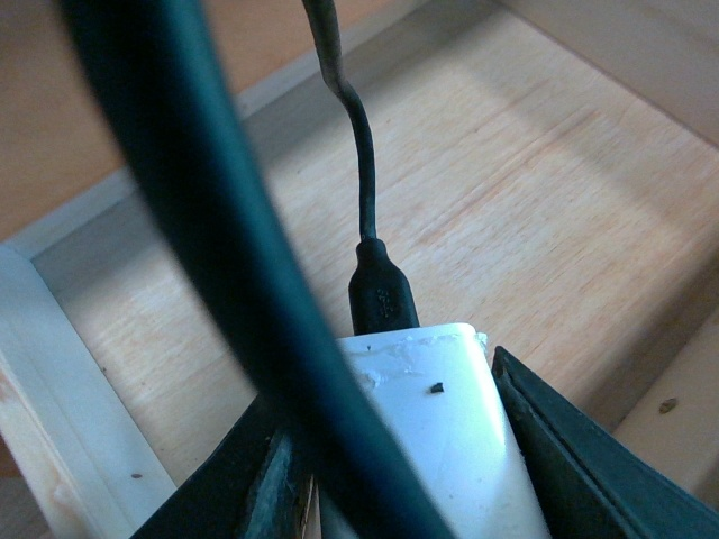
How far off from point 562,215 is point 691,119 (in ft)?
0.349

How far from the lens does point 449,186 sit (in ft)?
0.865

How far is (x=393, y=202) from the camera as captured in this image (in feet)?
0.852

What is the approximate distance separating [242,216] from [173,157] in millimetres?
13

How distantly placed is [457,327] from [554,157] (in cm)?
22.0

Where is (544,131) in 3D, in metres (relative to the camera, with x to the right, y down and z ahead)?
(0.115, -0.090, 0.278)

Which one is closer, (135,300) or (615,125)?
(135,300)

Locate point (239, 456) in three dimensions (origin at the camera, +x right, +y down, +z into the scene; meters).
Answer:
(-0.018, 0.028, 0.069)

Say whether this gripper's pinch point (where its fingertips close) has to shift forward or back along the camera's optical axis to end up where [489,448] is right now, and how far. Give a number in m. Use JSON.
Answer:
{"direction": "back", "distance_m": 0.025}

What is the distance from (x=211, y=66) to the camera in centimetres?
6.3

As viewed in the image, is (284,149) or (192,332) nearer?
(192,332)

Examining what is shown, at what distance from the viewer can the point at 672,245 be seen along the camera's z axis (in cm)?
24.5

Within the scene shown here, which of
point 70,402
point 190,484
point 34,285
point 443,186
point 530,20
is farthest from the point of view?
point 530,20

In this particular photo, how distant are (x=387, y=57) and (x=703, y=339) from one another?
251 mm

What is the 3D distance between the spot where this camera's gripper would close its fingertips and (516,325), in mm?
145

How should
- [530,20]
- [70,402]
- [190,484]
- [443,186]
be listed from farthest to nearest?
[530,20] → [443,186] → [70,402] → [190,484]

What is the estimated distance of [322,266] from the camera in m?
0.244

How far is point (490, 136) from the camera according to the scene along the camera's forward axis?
278 mm

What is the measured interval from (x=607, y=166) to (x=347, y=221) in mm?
159

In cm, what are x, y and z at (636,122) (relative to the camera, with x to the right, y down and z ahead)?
(17.4, -9.6, 27.9)

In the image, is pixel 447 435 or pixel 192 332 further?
pixel 192 332

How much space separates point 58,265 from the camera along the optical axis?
23.9 cm

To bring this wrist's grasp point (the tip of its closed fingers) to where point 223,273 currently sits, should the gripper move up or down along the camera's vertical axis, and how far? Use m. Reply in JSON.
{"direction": "up", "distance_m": 0.022}

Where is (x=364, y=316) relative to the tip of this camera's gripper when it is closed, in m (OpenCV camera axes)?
(-0.008, -0.012, 0.001)

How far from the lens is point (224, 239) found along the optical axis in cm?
6.2

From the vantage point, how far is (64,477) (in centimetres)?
13.4

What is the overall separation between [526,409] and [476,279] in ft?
0.540
